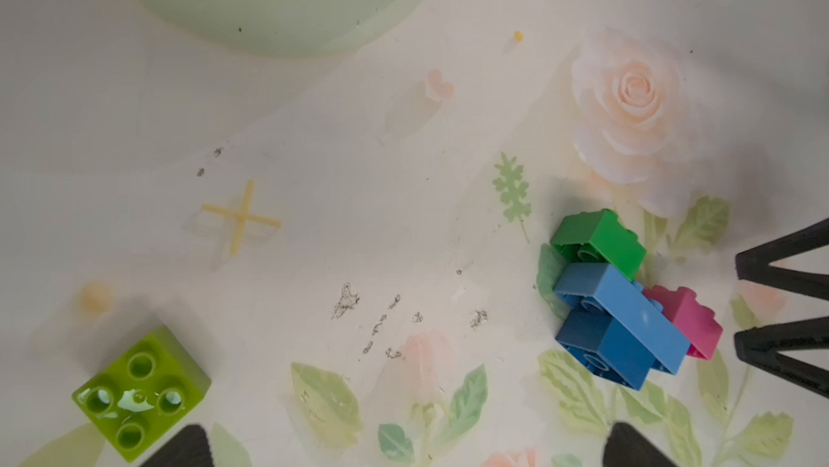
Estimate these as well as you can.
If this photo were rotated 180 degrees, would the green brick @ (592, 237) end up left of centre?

yes

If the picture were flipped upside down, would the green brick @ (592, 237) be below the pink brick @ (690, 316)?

yes

